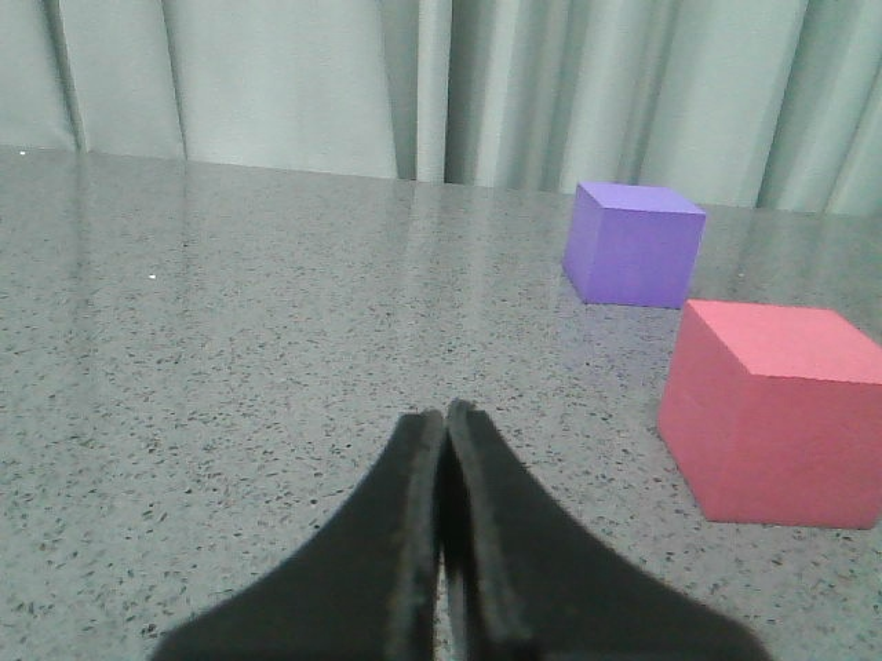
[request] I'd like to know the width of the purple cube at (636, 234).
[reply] roughly 8cm
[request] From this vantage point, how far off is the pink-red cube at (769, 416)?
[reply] Estimated at 22cm.
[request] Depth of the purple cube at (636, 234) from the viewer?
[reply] Roughly 39cm from the viewpoint.
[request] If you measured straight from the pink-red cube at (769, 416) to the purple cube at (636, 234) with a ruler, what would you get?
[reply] Estimated: 18cm.
